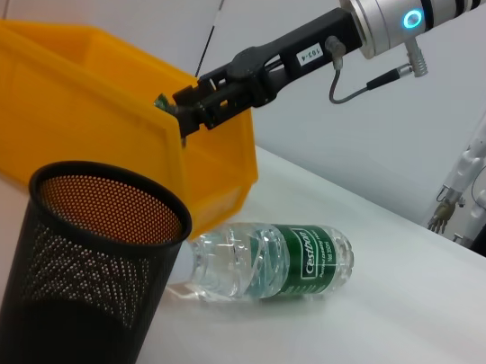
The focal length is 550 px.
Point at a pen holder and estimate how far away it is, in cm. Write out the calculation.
Location: (88, 291)
Edges: (10, 268), (159, 302)
Apparent size = sqrt((159 - 10)^2 + (302 - 268)^2) = 153 px
Actual size ≈ 7.7 cm
Distance from the camera = focal length * actual size / apparent size = 550 * 7.7 / 153 = 27.7 cm
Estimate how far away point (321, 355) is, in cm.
41.4
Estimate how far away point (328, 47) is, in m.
0.439
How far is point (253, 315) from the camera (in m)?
0.426
